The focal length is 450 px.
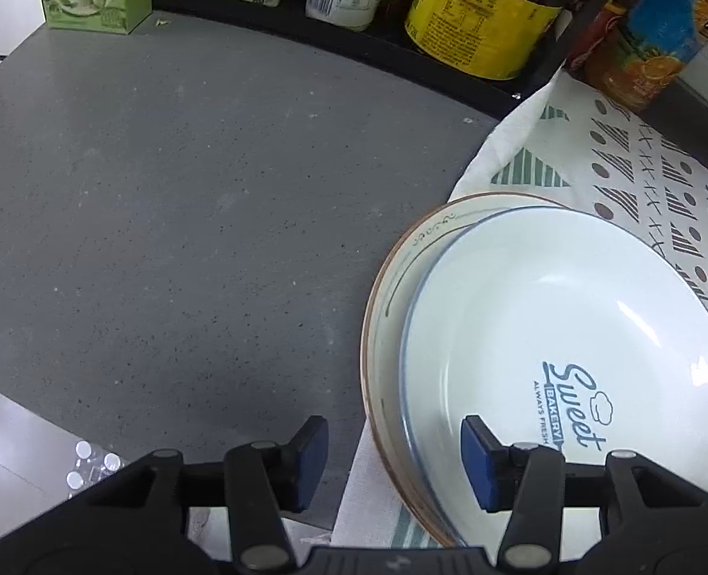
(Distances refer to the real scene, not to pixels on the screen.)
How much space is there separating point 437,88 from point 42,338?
300 mm

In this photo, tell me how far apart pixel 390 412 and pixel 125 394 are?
0.121 meters

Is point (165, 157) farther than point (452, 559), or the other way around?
point (165, 157)

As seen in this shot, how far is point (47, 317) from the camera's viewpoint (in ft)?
0.616

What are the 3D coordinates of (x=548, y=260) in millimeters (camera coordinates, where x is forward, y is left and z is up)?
(216, -99, 15)

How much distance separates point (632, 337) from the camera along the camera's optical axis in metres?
0.213

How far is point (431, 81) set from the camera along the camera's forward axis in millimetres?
303

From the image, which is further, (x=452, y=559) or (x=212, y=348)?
(x=212, y=348)

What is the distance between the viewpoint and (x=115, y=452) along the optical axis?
17.2 cm

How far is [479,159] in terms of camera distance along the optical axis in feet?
0.840

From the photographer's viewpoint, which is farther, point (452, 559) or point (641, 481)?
point (641, 481)

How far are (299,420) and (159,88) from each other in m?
0.230

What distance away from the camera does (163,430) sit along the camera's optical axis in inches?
7.13

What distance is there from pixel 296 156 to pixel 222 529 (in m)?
0.202

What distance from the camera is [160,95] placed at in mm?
258

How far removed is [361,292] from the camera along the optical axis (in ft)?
0.752

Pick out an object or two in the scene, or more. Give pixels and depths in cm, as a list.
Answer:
- grey countertop (159, 206): 22.6 cm
- juice bottle (667, 18): 27.5 cm
- larger brown-rimmed plate (394, 302): 18.5 cm

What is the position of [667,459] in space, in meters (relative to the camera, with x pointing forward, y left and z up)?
(0.181, -0.163, -0.088)
